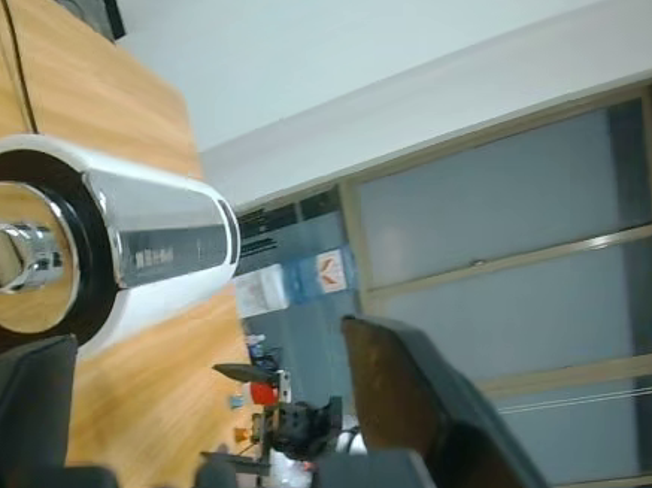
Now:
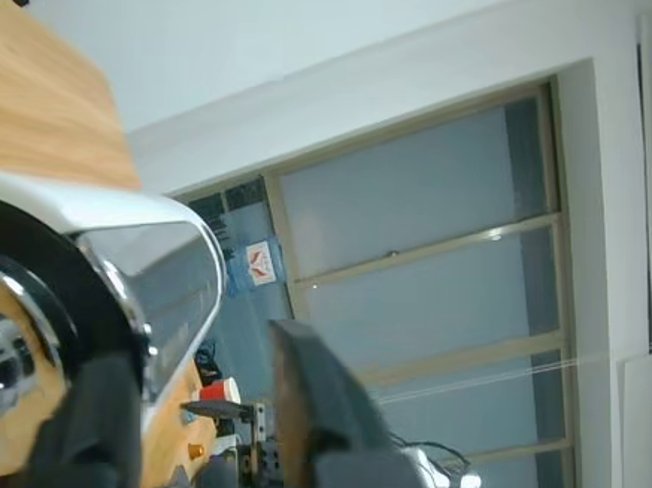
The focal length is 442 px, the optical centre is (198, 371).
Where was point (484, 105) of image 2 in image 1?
[583, 107]
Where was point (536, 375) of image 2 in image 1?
[637, 398]
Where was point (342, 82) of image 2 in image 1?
[424, 89]
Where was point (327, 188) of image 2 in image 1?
[406, 196]
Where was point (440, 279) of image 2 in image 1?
[531, 291]
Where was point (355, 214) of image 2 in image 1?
[436, 221]
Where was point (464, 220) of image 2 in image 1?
[559, 228]
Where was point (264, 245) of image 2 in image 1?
[336, 253]
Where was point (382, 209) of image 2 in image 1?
[466, 217]
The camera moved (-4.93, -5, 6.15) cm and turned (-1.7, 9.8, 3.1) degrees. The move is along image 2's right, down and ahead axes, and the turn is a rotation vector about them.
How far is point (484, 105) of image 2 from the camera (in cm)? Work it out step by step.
Same point in image 1: (583, 107)
Lens distortion: too large to triangulate
Depth ≈ 185.3 cm
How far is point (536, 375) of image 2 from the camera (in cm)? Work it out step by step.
Same point in image 1: (637, 398)
Lens distortion: too large to triangulate
Depth ≈ 217.2 cm
